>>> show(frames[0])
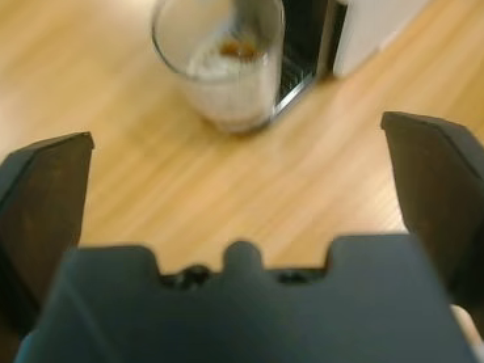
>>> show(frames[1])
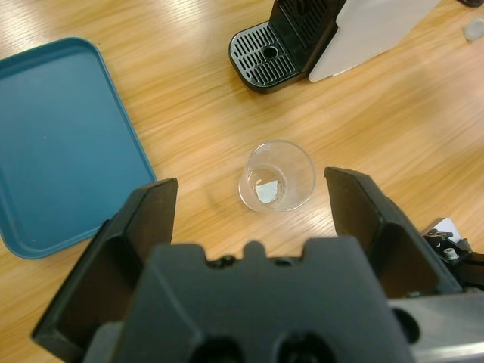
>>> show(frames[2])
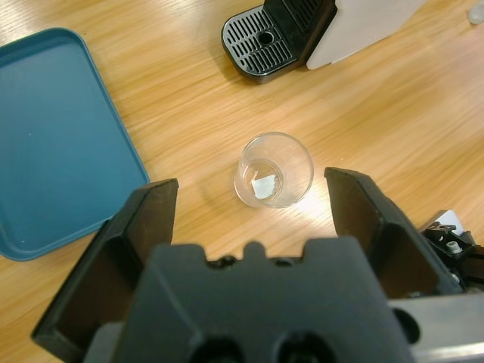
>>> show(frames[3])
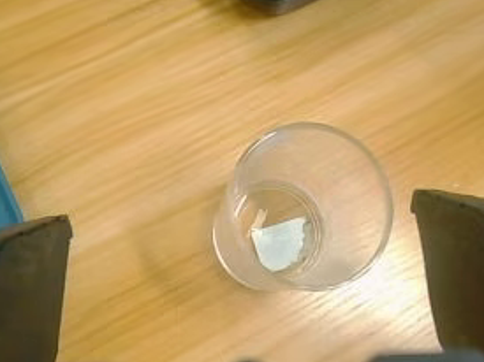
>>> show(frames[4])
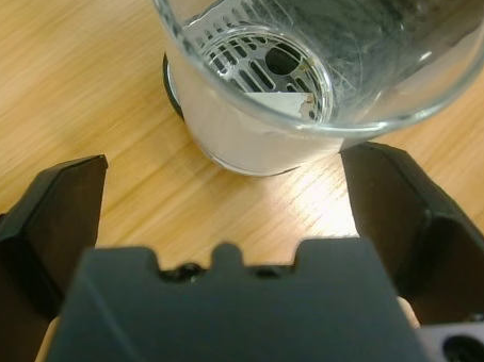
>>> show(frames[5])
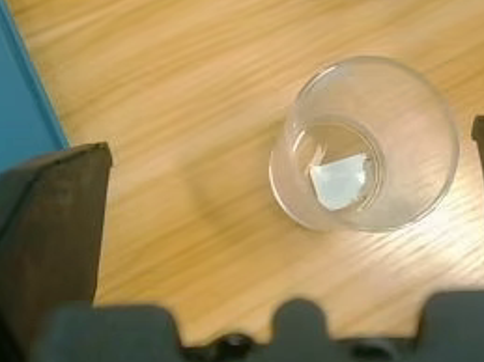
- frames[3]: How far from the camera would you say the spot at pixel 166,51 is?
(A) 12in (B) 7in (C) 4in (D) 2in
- A
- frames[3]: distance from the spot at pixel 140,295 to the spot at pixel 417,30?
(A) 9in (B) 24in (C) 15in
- A
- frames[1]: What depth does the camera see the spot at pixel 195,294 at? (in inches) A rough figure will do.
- 2in
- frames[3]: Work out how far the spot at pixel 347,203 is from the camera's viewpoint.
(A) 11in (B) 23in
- A
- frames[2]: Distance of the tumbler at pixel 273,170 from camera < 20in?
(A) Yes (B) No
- A
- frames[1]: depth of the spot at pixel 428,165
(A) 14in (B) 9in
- A
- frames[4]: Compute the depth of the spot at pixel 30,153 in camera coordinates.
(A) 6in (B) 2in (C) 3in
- A
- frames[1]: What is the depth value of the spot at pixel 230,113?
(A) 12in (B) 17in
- A
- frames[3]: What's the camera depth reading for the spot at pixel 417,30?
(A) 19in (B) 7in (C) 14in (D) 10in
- C
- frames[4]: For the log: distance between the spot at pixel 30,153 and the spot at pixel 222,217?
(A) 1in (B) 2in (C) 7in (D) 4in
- D
